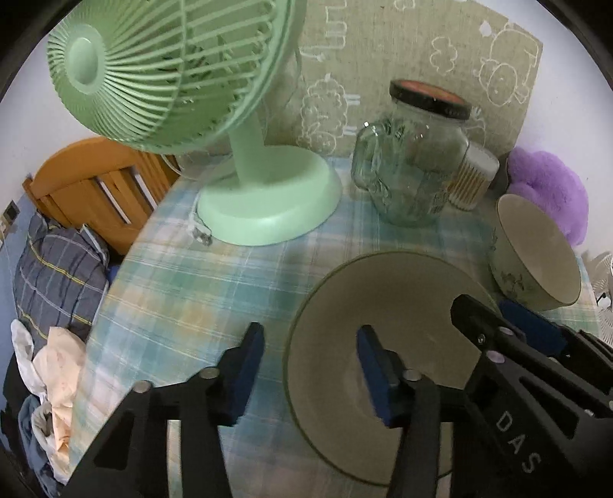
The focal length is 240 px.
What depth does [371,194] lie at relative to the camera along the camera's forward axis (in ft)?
0.776

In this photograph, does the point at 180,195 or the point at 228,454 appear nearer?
the point at 228,454

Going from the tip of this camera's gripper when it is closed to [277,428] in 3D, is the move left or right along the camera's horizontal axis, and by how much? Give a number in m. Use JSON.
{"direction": "left", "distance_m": 0.022}

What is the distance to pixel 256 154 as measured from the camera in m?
0.218

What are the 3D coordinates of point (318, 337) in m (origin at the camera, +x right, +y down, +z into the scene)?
(0.005, 0.035, 0.115)

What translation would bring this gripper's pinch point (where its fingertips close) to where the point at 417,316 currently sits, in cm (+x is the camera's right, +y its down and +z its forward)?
(6.8, -0.4, 0.3)

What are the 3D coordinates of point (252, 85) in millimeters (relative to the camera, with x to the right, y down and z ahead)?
(-28, -91, 89)

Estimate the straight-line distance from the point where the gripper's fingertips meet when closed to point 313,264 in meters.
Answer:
0.088

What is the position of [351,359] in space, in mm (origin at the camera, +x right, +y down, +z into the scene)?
(26, 56, 133)

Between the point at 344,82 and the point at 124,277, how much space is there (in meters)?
0.349

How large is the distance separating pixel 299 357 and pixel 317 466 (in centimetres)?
9.7

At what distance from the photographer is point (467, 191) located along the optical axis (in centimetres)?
22.9

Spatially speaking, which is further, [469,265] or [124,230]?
[124,230]

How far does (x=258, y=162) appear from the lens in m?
0.226

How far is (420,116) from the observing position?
13.7 centimetres

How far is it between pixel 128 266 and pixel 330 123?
12.37 inches

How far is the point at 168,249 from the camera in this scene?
227 millimetres

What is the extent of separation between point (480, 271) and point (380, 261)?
0.157 meters

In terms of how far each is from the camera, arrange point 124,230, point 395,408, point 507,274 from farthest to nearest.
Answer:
point 124,230 > point 507,274 > point 395,408

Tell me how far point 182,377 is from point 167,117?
0.182m

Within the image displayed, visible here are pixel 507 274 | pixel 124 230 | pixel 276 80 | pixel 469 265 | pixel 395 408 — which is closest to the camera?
pixel 395 408

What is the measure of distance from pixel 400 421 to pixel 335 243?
17.7 cm

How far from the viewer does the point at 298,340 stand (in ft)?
0.349

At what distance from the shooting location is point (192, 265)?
21.4 cm

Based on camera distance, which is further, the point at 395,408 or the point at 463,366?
the point at 463,366

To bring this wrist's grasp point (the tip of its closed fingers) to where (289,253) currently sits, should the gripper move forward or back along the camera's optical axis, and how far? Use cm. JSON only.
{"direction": "forward", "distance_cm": 8.8}

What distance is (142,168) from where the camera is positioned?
0.321 meters
